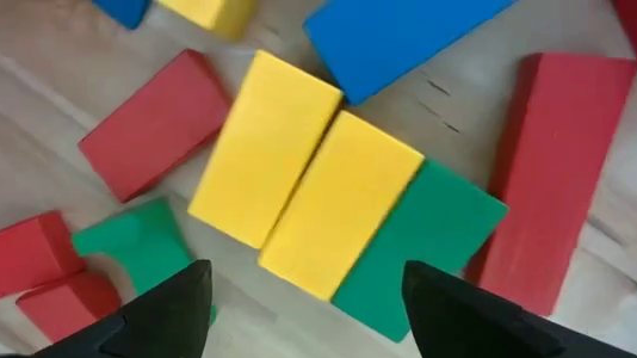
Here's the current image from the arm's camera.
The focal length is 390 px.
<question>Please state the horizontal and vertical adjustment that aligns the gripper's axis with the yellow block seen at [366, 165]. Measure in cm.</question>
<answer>2 cm right, 3 cm up.</answer>
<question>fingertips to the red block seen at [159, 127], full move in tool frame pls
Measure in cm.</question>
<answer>6 cm left, 4 cm up, 5 cm forward.</answer>
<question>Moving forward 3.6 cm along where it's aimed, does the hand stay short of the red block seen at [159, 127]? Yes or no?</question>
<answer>Yes.</answer>
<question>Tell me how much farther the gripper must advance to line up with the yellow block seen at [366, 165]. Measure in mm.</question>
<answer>29 mm.</answer>
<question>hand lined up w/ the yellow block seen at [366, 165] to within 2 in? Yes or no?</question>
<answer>Yes.</answer>
